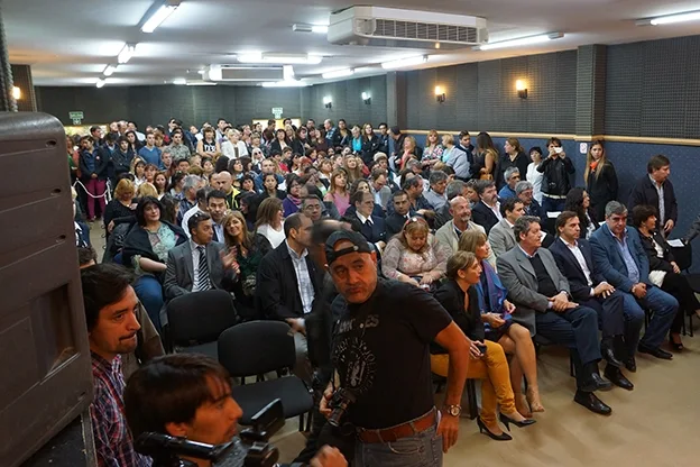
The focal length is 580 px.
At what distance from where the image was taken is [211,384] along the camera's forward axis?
1329 millimetres

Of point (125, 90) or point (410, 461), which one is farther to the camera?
point (125, 90)

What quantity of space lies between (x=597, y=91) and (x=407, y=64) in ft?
11.8

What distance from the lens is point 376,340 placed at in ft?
6.47

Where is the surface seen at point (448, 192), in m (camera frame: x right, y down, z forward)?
(1.05, -0.44, 6.22)

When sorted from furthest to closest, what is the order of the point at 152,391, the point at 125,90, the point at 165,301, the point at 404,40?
the point at 125,90 > the point at 404,40 > the point at 165,301 > the point at 152,391

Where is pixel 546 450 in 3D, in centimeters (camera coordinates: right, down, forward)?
(115, 126, 340)

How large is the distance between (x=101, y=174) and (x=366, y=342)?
10198 millimetres

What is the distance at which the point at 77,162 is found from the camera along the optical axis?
1059 cm

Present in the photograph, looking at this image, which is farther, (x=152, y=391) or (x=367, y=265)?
(x=367, y=265)

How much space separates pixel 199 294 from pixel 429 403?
2.21m

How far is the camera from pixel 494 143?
10484 millimetres

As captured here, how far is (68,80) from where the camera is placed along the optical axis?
14.0m

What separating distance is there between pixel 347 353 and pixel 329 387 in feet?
1.03

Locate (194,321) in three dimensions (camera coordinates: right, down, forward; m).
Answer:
(-1.01, 0.57, 3.79)

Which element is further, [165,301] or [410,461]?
[165,301]

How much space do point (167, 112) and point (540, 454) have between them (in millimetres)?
16246

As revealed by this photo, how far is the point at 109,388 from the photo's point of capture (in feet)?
5.31

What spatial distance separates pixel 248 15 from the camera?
5266mm

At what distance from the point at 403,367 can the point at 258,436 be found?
1029 millimetres

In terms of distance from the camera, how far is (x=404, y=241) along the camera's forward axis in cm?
448

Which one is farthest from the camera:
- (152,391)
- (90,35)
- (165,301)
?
(90,35)

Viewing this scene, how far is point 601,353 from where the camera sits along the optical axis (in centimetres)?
430
